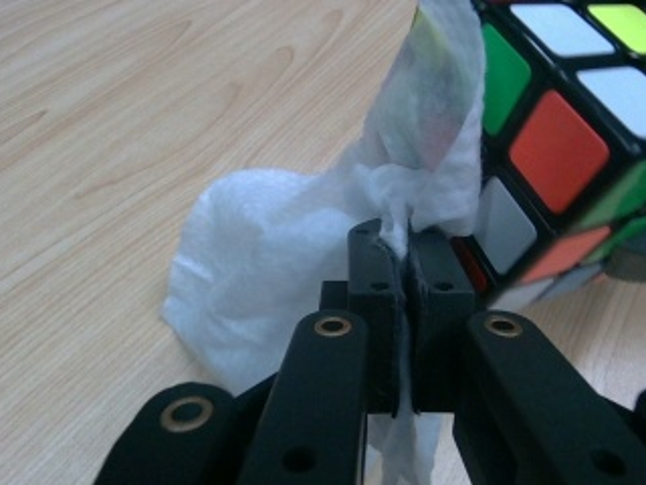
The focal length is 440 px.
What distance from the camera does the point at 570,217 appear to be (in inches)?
2.65

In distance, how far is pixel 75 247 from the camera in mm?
181

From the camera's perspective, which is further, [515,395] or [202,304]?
[202,304]

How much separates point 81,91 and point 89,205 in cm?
7.7

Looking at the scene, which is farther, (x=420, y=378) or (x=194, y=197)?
(x=194, y=197)

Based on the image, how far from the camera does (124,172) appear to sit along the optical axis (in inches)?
7.97

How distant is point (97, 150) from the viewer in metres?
0.210

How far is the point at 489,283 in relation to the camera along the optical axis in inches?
3.23

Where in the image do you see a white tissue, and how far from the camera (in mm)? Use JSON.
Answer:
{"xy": [328, 233], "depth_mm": 108}

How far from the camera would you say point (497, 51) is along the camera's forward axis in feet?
0.240

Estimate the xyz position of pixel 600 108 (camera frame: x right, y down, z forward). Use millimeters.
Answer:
(39, -19, 59)

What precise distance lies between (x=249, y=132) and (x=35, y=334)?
0.402ft

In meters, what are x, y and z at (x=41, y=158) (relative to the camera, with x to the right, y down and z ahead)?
(-0.129, -0.038, 0.207)

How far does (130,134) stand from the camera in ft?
0.707

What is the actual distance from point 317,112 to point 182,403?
18.7 cm

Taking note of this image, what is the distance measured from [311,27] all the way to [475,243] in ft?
0.743

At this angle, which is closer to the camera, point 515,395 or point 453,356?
point 515,395

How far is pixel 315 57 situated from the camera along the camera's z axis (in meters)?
0.248
